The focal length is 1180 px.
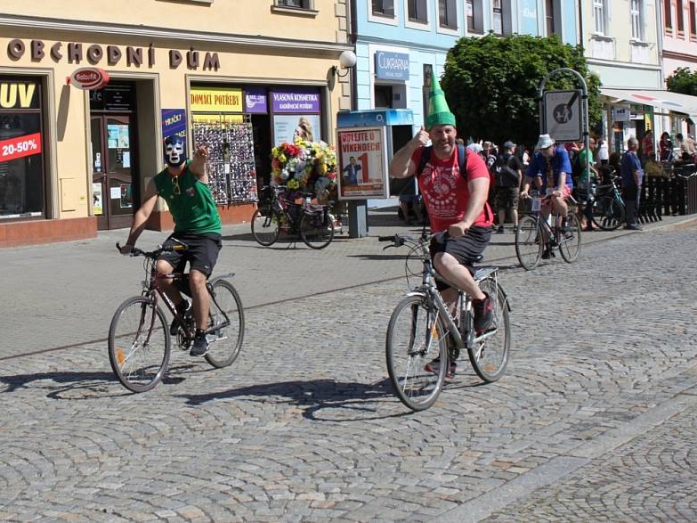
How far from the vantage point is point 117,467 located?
19.8 feet

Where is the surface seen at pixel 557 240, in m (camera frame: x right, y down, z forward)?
(2.80, -0.29, 15.79)

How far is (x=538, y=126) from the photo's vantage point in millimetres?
23996

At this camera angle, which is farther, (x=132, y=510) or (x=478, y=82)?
(x=478, y=82)

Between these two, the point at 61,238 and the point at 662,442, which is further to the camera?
the point at 61,238

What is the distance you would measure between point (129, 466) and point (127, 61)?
16.0 metres

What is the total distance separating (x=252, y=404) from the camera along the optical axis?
741 cm

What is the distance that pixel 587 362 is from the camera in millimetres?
8545

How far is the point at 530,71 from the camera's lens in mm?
23886

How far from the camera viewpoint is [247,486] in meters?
5.55

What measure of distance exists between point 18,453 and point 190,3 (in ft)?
56.2

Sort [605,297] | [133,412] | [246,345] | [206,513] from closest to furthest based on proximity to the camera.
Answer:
[206,513] < [133,412] < [246,345] < [605,297]

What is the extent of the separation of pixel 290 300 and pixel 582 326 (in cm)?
398

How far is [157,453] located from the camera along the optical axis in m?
6.27

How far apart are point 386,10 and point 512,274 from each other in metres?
15.2

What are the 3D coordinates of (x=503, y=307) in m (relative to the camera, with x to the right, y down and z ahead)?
(1.07, 0.32, 8.12)

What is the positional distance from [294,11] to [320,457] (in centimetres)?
1977

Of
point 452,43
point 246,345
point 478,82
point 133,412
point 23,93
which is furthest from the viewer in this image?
point 452,43

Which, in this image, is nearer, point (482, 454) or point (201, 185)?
point (482, 454)

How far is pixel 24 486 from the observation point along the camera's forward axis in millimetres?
5732

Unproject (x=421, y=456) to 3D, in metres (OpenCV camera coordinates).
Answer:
(0.37, 1.00, 6.03)

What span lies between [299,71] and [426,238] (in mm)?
18147

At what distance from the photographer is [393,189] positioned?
29.0 m
